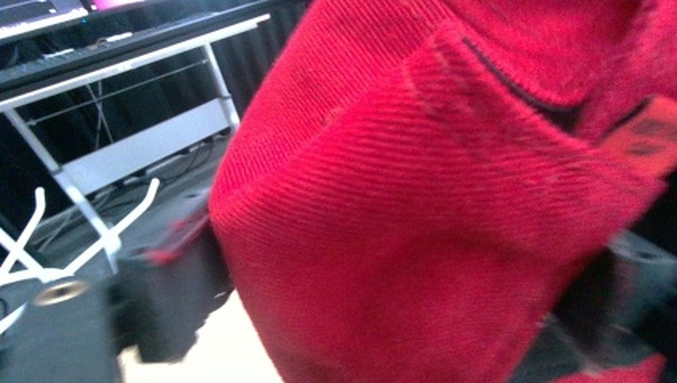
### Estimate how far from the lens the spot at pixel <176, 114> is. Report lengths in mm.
It's 1950mm away.

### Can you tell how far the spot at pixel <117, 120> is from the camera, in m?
Depth: 1.732m.

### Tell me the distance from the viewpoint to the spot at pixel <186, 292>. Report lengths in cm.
About 7.2cm.

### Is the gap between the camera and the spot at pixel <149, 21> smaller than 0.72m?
no

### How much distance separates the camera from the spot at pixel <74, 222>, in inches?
Looks like 68.7in.

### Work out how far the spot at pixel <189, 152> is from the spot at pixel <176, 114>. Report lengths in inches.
Around 10.6in, point to point.

